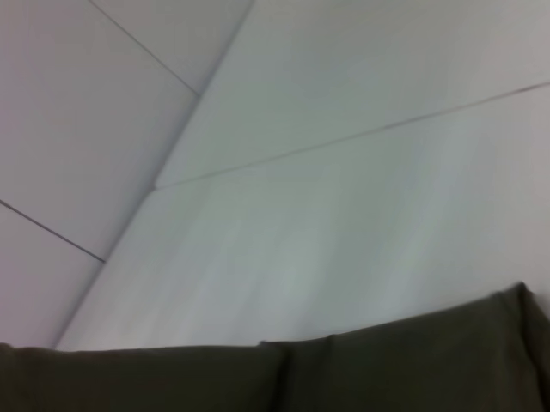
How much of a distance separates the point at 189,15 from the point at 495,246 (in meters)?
0.888

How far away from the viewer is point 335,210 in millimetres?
524

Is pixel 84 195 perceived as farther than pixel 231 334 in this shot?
Yes

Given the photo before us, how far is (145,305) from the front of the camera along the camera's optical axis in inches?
28.09

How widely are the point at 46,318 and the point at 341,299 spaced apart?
62.7 centimetres

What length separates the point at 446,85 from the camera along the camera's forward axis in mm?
511

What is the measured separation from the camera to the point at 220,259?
2.091 ft

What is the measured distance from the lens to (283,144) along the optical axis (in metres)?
0.690

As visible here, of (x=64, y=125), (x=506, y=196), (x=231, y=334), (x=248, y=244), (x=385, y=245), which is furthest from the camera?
(x=64, y=125)

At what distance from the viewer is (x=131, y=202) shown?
0.983 m

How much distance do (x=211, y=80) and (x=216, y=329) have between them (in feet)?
2.173

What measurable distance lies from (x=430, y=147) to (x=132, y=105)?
2.231 ft

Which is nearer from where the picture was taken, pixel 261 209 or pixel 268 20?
pixel 261 209

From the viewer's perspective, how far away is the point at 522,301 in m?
0.327

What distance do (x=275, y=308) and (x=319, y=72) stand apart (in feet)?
1.221

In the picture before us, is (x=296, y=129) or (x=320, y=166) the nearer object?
(x=320, y=166)

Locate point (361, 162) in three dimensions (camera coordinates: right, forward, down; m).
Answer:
(0.084, 0.540, -0.047)

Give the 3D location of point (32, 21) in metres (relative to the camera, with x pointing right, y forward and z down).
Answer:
(-0.421, 0.892, -0.319)

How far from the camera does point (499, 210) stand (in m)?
0.382

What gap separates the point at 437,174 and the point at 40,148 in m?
0.702

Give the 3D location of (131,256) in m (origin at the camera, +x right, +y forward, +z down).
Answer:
(-0.242, 0.854, 0.078)

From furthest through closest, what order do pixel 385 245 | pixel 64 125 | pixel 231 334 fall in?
pixel 64 125 → pixel 231 334 → pixel 385 245

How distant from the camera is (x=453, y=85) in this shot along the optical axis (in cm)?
50.3
